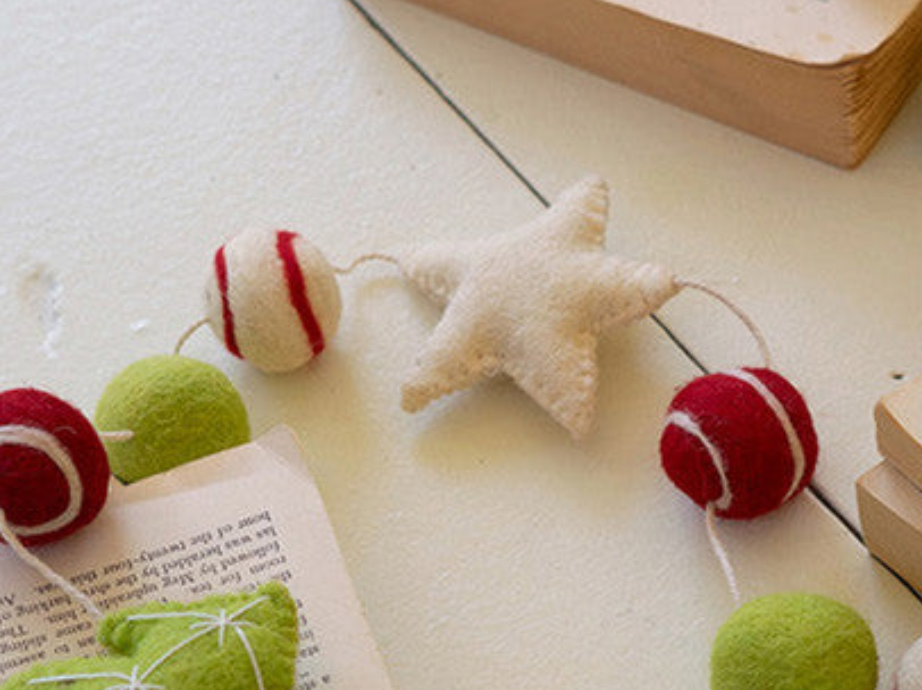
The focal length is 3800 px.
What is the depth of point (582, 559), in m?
0.632
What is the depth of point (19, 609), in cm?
60.1
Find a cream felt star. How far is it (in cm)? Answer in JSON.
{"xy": [532, 307], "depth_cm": 64.1}
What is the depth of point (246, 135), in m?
0.684
